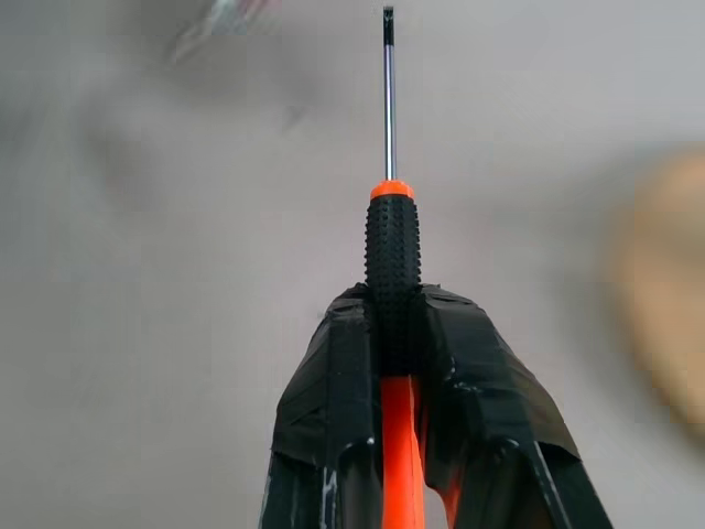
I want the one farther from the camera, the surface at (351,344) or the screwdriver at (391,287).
Probably the screwdriver at (391,287).
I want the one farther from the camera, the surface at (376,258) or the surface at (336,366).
Probably the surface at (376,258).
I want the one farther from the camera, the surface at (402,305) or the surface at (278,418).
Probably the surface at (402,305).
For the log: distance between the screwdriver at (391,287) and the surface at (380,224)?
They're about 1.5 cm apart.
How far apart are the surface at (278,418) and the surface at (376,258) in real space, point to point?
Looks like 4.3 cm.
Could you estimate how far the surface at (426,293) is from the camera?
Around 8.6 cm.
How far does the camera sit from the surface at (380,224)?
Depth: 9.7 cm.
